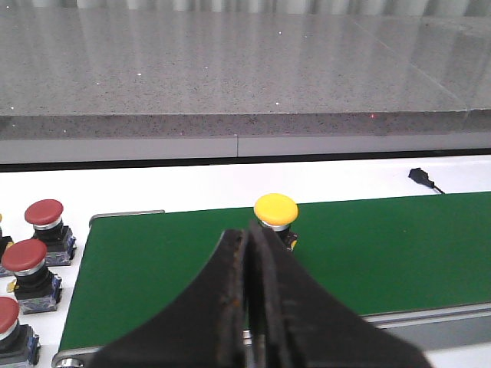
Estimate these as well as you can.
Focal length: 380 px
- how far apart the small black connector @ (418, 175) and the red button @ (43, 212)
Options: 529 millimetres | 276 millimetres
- 529 millimetres
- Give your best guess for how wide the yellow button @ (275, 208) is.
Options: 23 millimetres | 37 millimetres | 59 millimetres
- 37 millimetres
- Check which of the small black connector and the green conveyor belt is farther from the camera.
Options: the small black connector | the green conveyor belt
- the small black connector
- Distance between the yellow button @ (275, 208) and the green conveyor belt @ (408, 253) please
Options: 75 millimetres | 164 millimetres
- 164 millimetres
